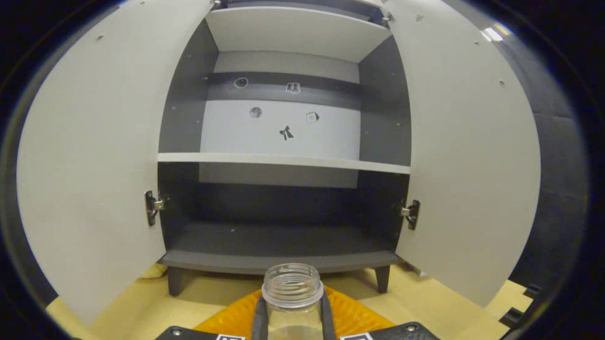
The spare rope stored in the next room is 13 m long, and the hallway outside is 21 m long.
how far apart the matt grey cabinet at column 292, row 151 and the spot at column 234, row 263
(in cm) Leave out the unit. Answer: 41.0
Depth check: which is nearer the camera, the spot at column 373, row 328 or the spot at column 288, row 52? Answer: spot at column 373, row 328
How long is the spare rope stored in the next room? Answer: 13 m
How far is the matt grey cabinet at column 292, row 151 from me, looking through this camera (cm)? Leave out the unit. Answer: 60.7
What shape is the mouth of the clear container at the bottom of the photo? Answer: The mouth of the container is round.
Which is the more faraway one, the spot at column 219, row 170 or the spot at column 300, row 135? Answer: spot at column 300, row 135
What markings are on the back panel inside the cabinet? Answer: There are a few small, scattered stickers or drawings on it.
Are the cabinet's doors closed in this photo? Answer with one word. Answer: Open.
